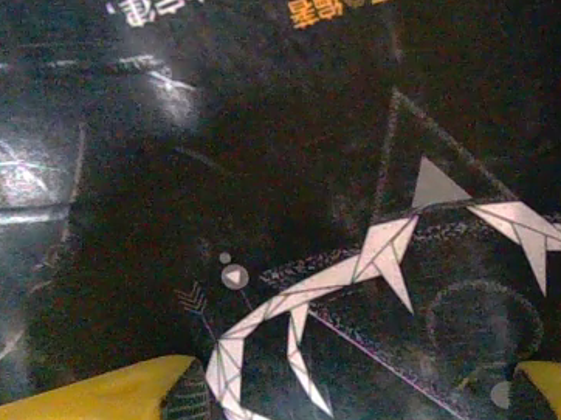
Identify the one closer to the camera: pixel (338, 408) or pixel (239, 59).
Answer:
Pixel (239, 59)
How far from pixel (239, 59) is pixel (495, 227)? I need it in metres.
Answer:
0.044 meters
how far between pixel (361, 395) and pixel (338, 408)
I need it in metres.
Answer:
0.005 meters
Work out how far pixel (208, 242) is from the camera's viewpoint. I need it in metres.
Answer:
0.099 meters
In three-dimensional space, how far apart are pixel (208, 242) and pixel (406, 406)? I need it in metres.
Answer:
0.043 meters
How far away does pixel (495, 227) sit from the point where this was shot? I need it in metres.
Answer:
0.088 meters
